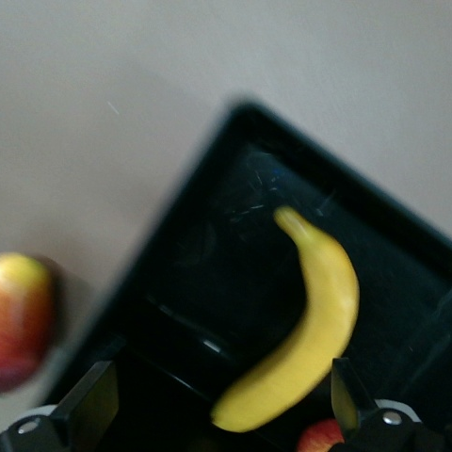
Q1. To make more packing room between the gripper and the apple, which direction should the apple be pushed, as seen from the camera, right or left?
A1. right

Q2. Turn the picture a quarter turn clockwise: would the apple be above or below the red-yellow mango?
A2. below

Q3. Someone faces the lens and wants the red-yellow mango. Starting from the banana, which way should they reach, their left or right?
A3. right

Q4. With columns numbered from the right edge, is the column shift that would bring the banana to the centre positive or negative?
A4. positive

